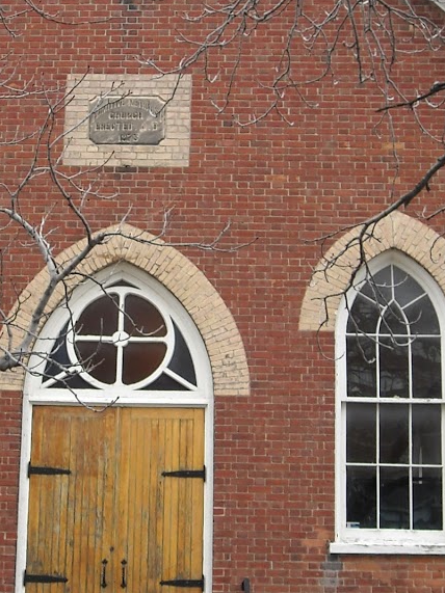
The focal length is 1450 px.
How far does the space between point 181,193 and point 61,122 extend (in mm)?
1255

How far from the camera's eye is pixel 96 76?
1283cm

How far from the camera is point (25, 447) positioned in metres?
12.4

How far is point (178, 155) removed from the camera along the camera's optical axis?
12.7m

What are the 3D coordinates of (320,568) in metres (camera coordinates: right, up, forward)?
(0.79, -2.21, 12.24)

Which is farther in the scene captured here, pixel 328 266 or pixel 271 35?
pixel 271 35

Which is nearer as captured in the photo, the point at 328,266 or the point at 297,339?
the point at 328,266

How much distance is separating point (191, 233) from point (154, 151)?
80 cm

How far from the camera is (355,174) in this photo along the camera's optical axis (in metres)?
12.8

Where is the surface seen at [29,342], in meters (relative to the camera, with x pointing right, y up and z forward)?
(-1.04, -0.25, 7.81)

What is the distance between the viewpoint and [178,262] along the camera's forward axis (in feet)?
41.3

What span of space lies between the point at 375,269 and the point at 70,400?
2897 millimetres

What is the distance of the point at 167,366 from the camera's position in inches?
500

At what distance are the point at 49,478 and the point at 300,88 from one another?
13.2ft

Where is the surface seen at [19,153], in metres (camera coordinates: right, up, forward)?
(-1.80, 1.27, 12.75)

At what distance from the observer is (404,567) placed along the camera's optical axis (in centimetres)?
1227

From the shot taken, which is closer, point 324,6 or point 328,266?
point 328,266

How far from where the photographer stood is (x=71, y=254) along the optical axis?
12.5 meters

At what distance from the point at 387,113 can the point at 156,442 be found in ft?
11.5

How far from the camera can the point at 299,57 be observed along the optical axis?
510 inches

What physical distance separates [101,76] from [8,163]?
1143mm
